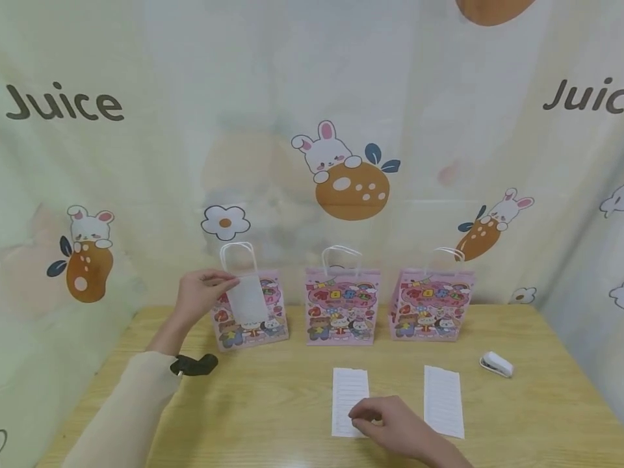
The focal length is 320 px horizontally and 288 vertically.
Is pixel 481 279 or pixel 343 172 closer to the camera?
pixel 343 172

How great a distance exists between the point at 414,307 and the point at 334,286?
18.6cm

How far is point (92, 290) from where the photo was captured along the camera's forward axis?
0.648 metres

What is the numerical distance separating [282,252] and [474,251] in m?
0.441

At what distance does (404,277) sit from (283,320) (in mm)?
284

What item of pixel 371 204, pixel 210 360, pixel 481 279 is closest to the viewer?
pixel 210 360

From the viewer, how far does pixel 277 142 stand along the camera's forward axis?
528 millimetres

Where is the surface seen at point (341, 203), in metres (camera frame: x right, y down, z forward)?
(0.056, -0.063, 0.591)

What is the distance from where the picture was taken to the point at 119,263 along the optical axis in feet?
2.381

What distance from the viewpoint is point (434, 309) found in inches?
26.32

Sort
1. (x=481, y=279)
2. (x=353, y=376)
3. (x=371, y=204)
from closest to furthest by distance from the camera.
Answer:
(x=371, y=204) < (x=353, y=376) < (x=481, y=279)

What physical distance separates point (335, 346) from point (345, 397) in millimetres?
131

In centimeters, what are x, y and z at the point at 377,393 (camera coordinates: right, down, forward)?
(13.0, 34.8, 62.0)

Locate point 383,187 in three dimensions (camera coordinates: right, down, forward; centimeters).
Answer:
(12.9, -9.2, 56.4)

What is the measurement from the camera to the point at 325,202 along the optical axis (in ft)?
1.937

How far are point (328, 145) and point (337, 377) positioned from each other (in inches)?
19.85

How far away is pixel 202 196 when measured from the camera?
0.591 m

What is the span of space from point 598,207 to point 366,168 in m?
0.549

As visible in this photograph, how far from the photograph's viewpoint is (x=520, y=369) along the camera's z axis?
638mm

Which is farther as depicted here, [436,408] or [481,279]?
[481,279]

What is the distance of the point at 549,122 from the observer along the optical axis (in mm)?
541

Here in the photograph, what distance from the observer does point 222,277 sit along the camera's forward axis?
0.616 meters

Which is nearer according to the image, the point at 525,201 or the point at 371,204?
the point at 371,204
